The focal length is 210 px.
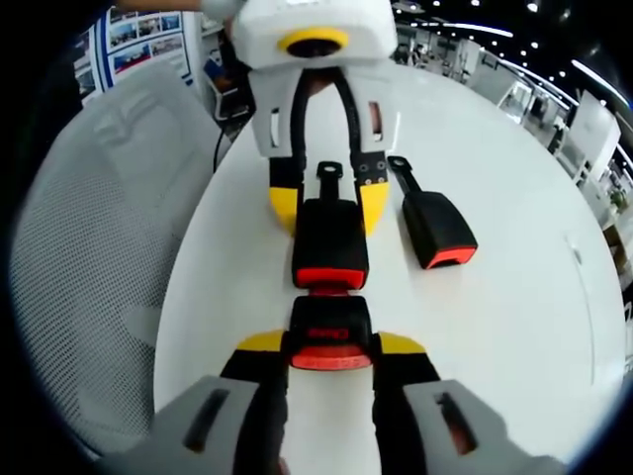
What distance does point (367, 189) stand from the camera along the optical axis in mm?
137

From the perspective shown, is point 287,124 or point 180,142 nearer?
point 287,124

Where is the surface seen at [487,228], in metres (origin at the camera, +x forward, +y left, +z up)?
(0.183, -0.184, 0.017)

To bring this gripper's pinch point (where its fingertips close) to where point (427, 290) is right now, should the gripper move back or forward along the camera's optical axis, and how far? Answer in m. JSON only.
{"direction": "forward", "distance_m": 0.022}

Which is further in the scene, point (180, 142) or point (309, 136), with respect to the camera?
point (309, 136)

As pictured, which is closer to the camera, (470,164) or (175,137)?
(175,137)

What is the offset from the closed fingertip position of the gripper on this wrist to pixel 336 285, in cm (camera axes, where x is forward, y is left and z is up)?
(1.1, -0.5, 3.4)

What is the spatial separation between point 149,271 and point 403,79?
38.70 inches

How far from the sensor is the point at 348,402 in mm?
105

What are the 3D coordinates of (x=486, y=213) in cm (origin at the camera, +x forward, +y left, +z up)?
(19.6, -19.7, 3.6)

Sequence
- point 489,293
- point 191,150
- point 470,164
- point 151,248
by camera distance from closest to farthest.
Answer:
point 489,293, point 151,248, point 191,150, point 470,164

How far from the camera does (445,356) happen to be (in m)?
0.12

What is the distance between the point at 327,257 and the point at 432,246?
7.7 centimetres

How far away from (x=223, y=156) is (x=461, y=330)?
13.88 inches

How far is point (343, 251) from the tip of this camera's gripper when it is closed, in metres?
0.06

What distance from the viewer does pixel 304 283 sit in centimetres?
13.7

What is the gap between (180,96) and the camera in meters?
0.18

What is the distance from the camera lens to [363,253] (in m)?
0.13

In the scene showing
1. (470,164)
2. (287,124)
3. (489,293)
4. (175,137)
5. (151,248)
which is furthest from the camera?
(470,164)

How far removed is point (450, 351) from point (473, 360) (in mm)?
25

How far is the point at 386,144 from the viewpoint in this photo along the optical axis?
0.12 metres

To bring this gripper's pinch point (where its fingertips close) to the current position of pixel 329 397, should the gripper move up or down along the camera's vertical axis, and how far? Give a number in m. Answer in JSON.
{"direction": "down", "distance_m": 0.037}

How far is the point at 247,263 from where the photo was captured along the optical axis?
0.16 meters

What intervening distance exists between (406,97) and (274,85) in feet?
1.72

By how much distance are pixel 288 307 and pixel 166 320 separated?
0.11 m

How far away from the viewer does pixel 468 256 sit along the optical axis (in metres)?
0.14

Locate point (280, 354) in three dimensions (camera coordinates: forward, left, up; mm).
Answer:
(82, 19, -49)
